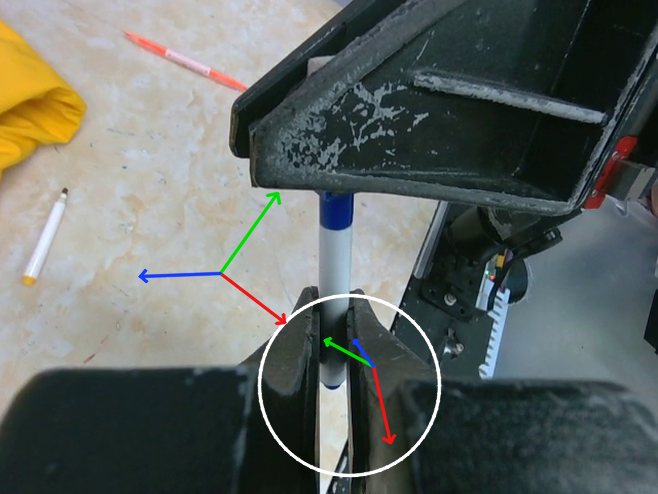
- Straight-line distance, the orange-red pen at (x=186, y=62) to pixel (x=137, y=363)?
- About 0.318 m.
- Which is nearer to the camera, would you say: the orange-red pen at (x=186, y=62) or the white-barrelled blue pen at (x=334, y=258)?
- The white-barrelled blue pen.
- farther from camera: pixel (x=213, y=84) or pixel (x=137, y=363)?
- Pixel (x=213, y=84).
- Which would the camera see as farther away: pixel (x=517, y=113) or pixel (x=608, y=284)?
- Pixel (x=608, y=284).
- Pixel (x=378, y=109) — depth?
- About 0.081 m.
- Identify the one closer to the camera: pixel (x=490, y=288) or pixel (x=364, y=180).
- Pixel (x=364, y=180).
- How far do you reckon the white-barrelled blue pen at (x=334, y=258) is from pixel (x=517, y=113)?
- About 0.058 m.
